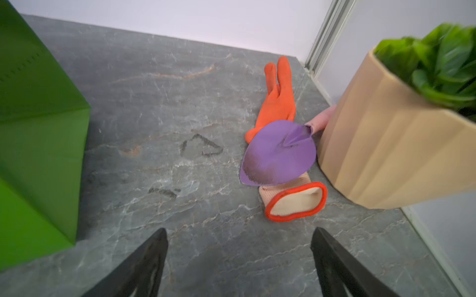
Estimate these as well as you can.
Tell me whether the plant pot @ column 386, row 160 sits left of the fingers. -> No
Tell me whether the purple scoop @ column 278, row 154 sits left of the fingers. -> No
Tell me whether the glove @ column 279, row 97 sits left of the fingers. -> No
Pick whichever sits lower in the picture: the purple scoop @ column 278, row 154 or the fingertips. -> The fingertips
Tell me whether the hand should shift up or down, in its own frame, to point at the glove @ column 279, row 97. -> Up
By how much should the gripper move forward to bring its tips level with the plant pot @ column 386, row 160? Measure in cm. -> ~6.8 centimetres
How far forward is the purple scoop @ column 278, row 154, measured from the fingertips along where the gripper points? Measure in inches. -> ~4.3 inches
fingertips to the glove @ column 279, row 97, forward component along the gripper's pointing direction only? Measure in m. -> ~0.181 metres
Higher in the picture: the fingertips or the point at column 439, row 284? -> The fingertips
